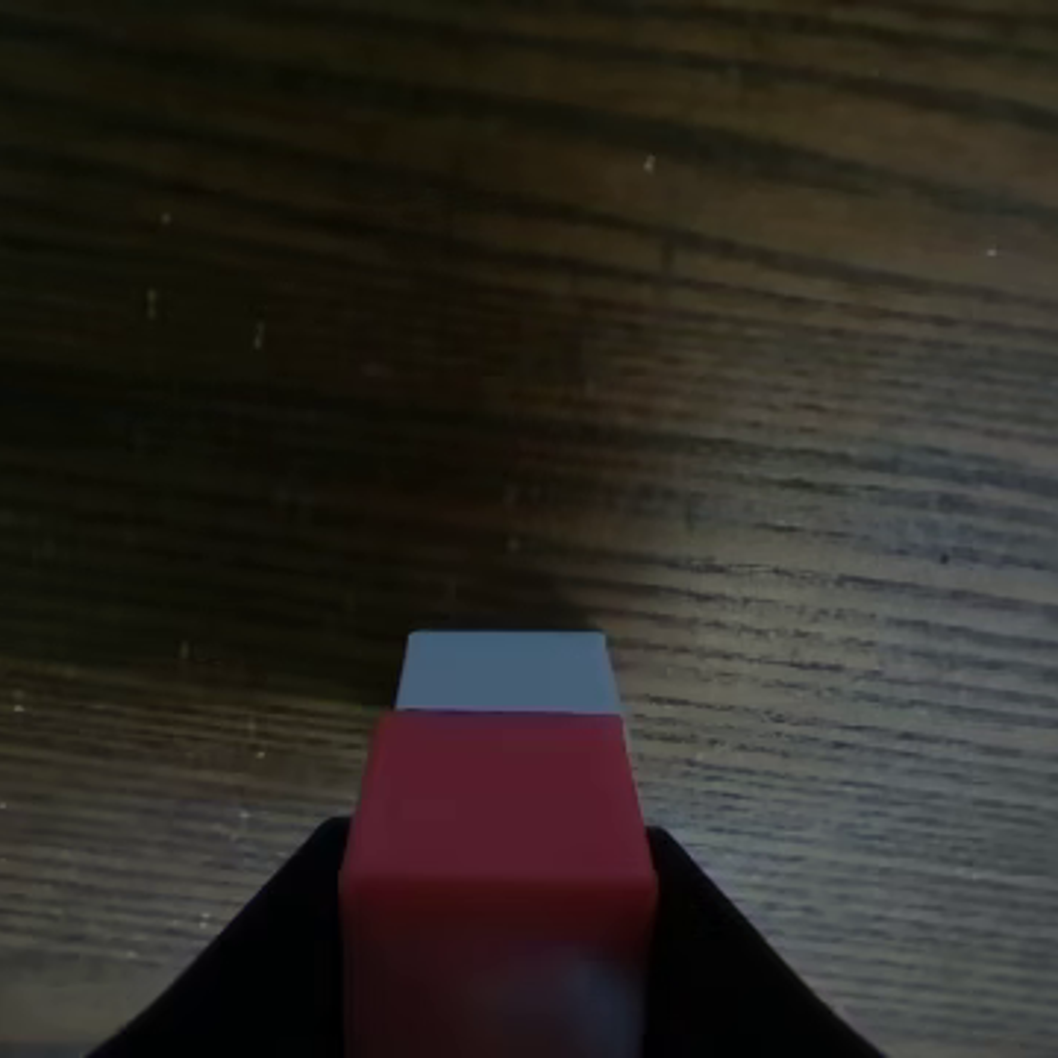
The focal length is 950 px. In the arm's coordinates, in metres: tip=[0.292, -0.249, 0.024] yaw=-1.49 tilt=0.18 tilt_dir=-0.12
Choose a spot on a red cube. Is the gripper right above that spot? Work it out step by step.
Red cube: pixel (495, 818)
Going straight down, the gripper lands at: (486, 882)
Gap right in the picture ~ 0.000 m
Gap up in the picture ~ 0.012 m
Picture right, in the arm's axes = (cos(yaw), sin(yaw)) = (cos(-1.49), sin(-1.49)) = (0.081, -0.997)
Picture up, in the arm's axes = (-sin(yaw), cos(yaw)) = (0.997, 0.081)
Move = gap right * picture right + gap up * picture up = 0.000 * (0.081, -0.997) + 0.012 * (0.997, 0.081) = (0.012, 0.001) m
New position = tip + move = (0.292, -0.249) + (0.012, 0.001) = (0.304, -0.248) m
Length of the move = sqrt(0.012**2 + 0.001**2) = 0.012 m
Lined up (within 0.02 m)? 0.012 < 0.02, so yes
